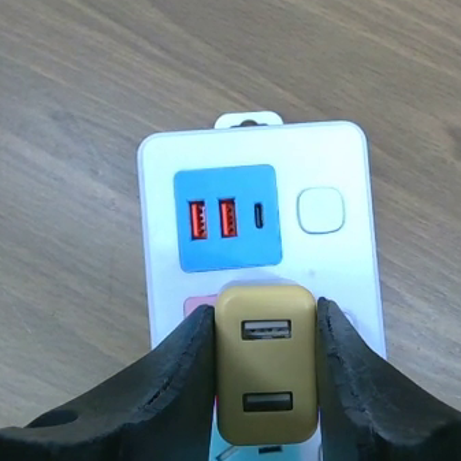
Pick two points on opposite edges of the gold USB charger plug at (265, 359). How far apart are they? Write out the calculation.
Real size: about 4.2 cm
Endpoints: (265, 284), (267, 443)
Apparent size = sqrt((267 - 265)^2 + (443 - 284)^2) = 159 px
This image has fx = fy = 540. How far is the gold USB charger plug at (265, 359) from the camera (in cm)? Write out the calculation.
Distance = focal length * real size / apparent size = 540 * 4.2 / 159 = 14.3 cm
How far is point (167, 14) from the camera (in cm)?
20.9
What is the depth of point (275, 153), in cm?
18.0
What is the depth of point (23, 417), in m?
0.200
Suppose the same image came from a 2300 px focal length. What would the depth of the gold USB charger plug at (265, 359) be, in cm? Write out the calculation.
Distance = focal length * real size / apparent size = 2300 * 4.2 / 159 = 60.8 cm
